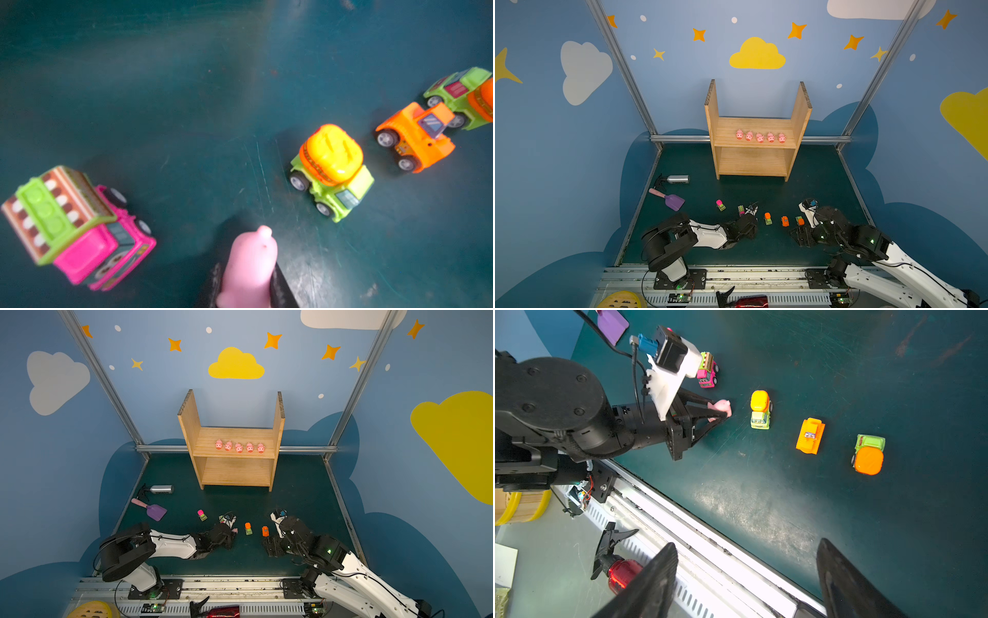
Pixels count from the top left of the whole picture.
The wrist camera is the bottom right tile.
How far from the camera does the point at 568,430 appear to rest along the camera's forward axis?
0.484ft

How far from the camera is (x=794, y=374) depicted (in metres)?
0.28

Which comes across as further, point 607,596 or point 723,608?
point 607,596

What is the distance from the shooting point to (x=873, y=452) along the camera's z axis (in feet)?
0.65

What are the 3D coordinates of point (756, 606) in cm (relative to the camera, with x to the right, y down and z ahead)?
(1.8, 21.0, 24.9)

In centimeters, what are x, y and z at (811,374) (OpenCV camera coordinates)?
(10.6, -11.1, 26.9)

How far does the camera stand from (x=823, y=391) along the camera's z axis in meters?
0.26

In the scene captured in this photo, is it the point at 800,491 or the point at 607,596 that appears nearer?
the point at 800,491

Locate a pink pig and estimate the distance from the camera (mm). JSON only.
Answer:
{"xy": [722, 407], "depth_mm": 292}

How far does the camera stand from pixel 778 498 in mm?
262

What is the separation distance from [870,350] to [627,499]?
50.9 cm

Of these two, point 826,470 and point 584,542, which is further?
point 584,542

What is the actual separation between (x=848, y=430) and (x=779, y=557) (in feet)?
0.64

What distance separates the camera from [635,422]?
208 mm

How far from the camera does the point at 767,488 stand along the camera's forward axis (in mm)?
269

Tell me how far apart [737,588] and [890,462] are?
0.27m

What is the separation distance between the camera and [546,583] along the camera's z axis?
16.43 inches

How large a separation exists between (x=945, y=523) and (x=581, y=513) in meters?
0.65
